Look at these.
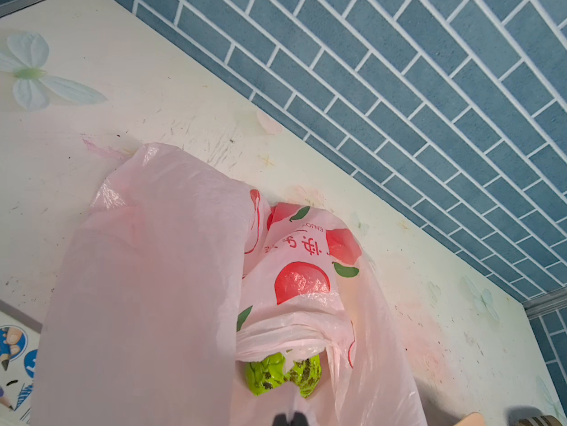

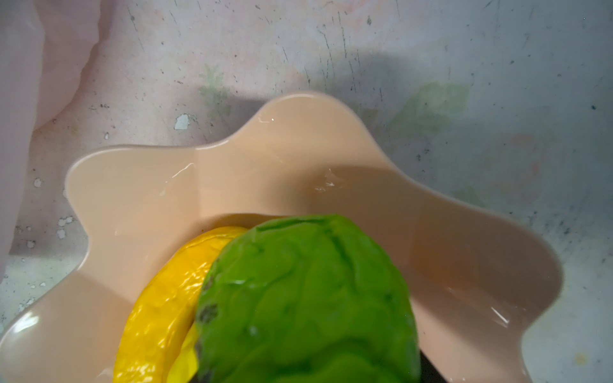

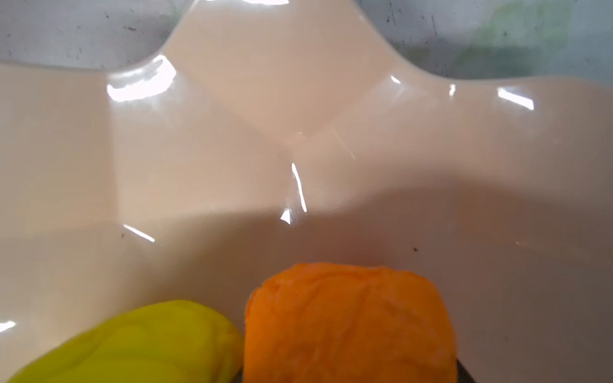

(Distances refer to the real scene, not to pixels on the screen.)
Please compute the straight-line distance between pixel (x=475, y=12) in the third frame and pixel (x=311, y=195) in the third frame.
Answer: 100 millimetres
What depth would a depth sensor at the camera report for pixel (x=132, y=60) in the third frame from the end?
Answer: 447 millimetres
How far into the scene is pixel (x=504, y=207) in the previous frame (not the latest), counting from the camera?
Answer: 141 millimetres
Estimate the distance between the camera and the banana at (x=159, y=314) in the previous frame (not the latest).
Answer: 98 millimetres
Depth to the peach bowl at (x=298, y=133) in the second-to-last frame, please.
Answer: 89 millimetres
